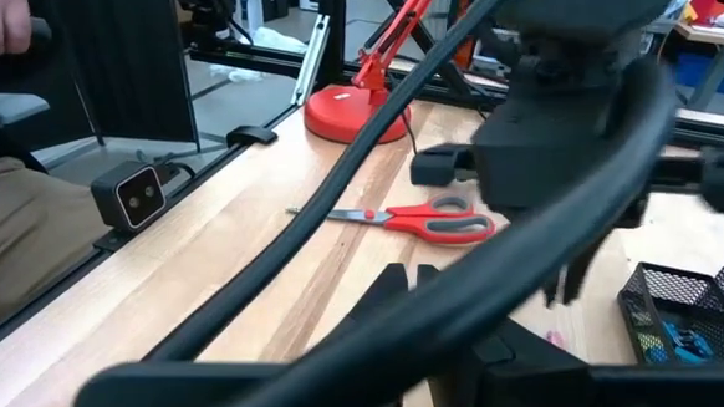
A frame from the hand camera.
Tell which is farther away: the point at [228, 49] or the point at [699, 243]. the point at [228, 49]
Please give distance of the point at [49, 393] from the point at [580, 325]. 35.3 cm
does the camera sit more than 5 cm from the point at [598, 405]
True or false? false
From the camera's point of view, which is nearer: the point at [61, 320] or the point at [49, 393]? the point at [49, 393]
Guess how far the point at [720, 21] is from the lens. 184.9 cm
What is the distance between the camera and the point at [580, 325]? 29.7 cm
